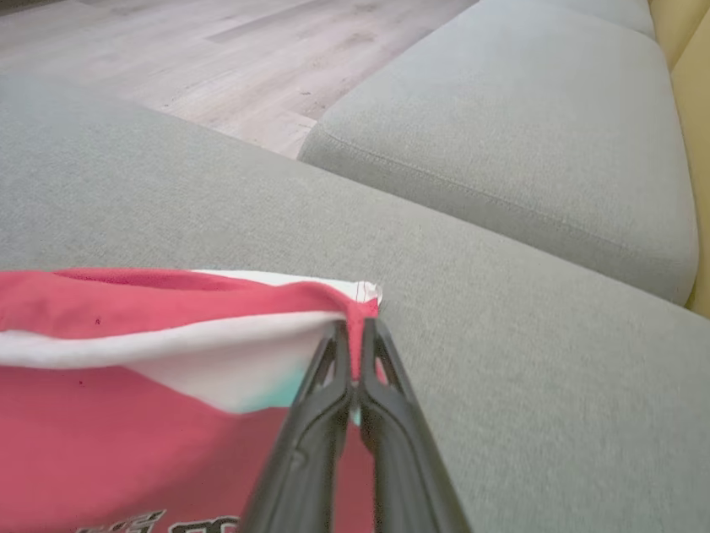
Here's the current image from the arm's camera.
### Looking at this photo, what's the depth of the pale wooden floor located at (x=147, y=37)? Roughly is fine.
around 1.69 metres

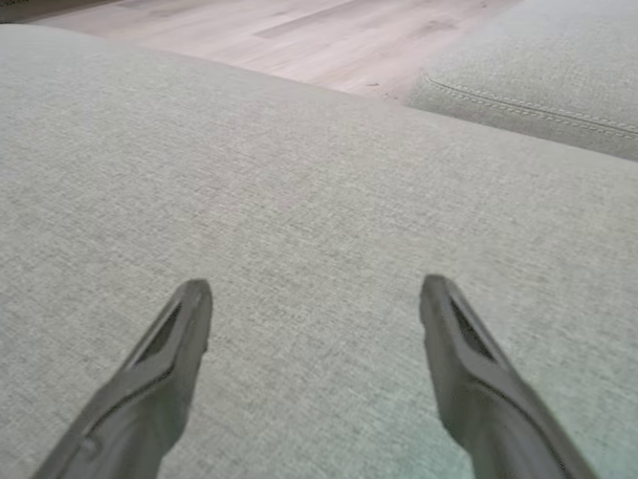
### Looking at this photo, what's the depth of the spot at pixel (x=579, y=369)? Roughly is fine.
around 0.14 metres

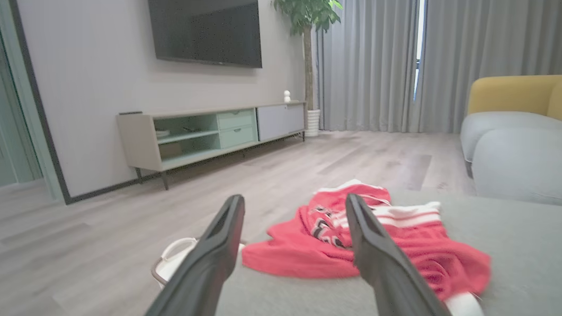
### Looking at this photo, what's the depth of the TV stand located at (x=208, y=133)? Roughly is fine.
around 2.08 metres

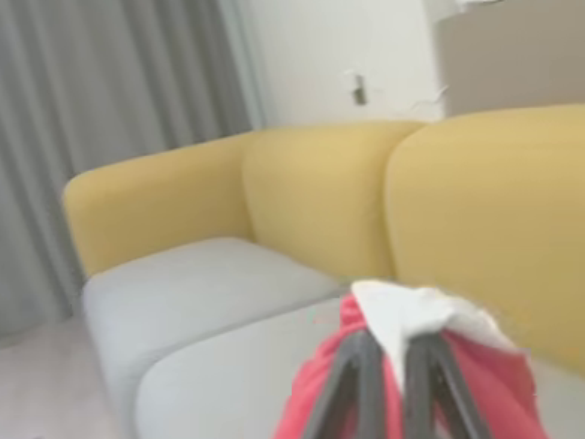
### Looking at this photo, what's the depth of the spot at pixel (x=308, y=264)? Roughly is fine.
around 2.19 metres

